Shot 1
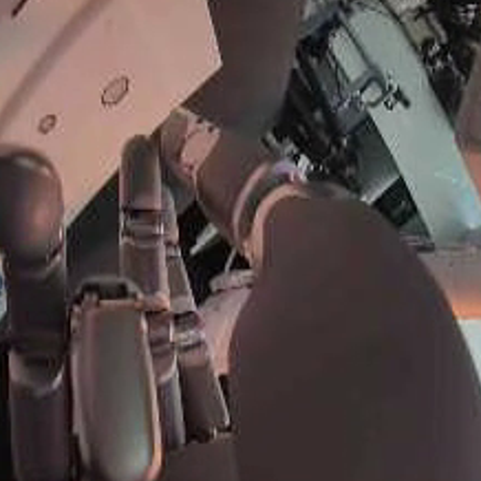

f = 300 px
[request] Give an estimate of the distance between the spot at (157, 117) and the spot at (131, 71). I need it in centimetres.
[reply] 9 centimeters
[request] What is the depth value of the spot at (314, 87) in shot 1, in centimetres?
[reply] 67 centimeters
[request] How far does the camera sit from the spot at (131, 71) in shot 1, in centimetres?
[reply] 19 centimeters
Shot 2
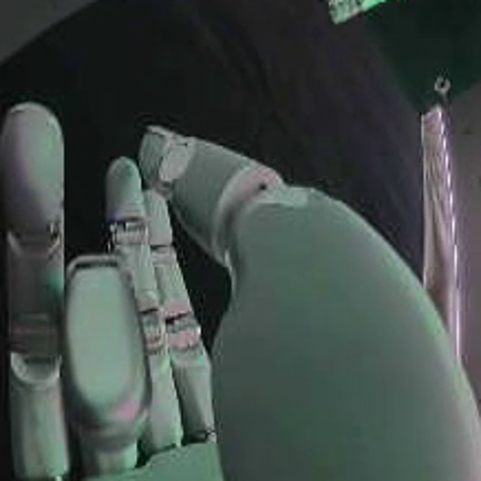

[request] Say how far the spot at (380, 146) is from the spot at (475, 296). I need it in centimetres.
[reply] 93 centimeters
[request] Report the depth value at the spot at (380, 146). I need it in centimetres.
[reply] 172 centimeters
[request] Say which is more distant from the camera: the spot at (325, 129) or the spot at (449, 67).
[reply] the spot at (449, 67)
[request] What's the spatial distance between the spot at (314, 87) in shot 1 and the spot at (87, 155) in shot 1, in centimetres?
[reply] 59 centimeters
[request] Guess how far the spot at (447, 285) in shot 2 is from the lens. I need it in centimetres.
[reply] 164 centimeters
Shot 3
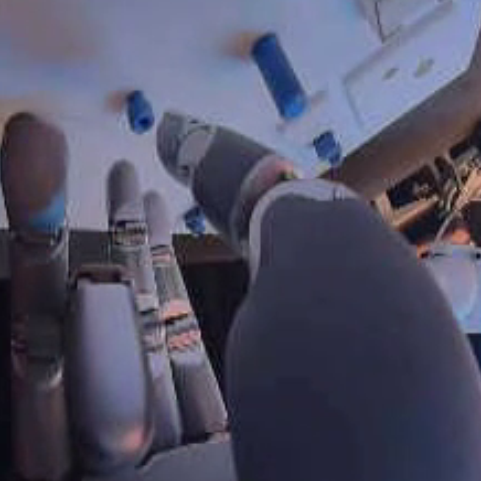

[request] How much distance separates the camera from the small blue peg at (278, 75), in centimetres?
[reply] 14 centimeters
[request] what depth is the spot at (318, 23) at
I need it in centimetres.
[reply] 17 centimeters
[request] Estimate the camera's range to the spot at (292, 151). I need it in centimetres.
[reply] 30 centimeters
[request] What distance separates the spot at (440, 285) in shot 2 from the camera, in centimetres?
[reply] 168 centimeters
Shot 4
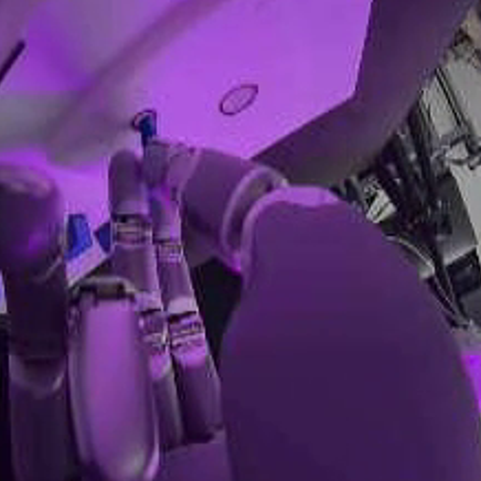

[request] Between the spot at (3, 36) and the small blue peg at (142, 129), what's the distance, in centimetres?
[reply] 8 centimeters
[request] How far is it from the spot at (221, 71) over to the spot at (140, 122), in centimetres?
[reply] 4 centimeters
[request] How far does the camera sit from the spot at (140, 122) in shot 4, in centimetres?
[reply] 13 centimeters
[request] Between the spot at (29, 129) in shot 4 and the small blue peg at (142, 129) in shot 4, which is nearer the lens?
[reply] the spot at (29, 129) in shot 4
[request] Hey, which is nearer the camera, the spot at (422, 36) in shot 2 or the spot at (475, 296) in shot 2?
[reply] the spot at (475, 296) in shot 2
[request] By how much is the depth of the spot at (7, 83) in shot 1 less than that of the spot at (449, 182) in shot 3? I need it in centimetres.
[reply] 111 centimeters
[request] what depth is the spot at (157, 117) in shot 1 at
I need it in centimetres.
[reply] 28 centimeters
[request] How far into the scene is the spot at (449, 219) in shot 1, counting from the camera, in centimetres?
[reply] 247 centimeters
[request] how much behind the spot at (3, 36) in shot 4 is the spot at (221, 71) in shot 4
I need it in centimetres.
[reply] 8 centimeters
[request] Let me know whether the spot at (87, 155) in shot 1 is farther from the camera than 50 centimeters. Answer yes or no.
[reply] no
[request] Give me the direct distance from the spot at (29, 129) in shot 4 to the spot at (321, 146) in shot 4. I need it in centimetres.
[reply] 29 centimeters
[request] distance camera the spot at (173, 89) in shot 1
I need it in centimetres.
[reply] 26 centimeters
